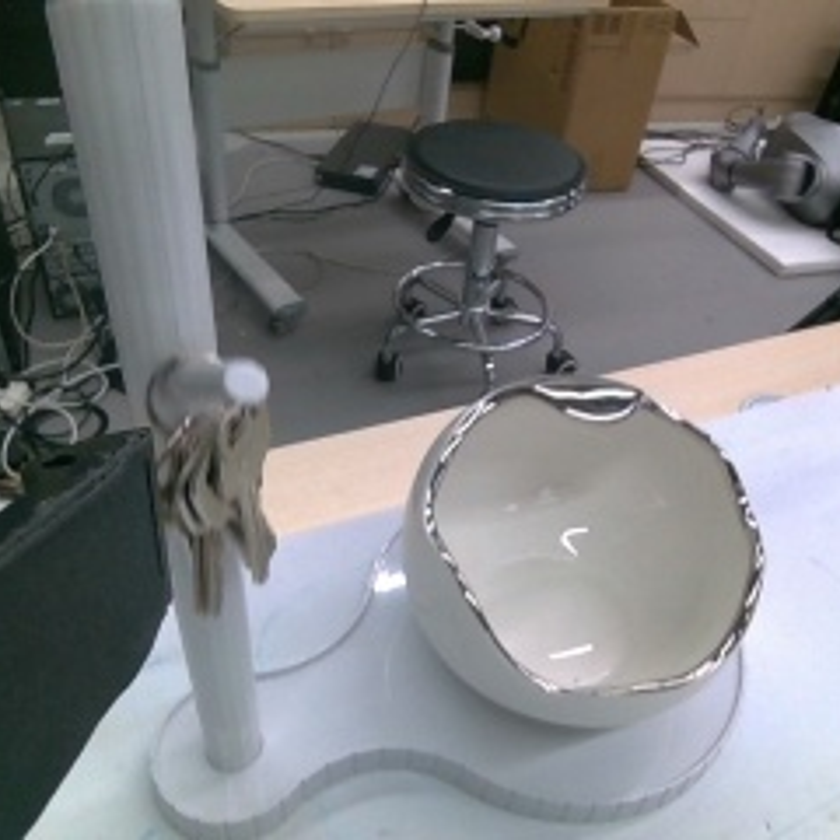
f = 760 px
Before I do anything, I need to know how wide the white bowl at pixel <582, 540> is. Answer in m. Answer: It measures about 0.13 metres.
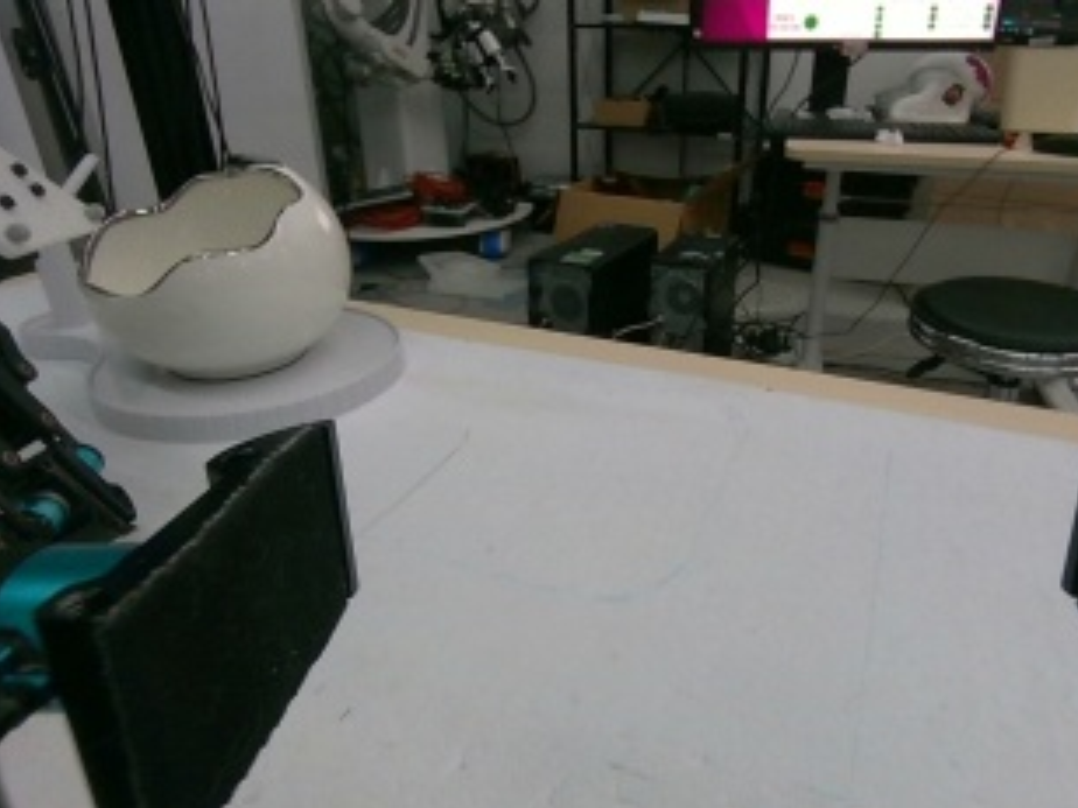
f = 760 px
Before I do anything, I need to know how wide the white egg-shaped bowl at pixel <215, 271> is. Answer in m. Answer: It measures about 0.13 metres.
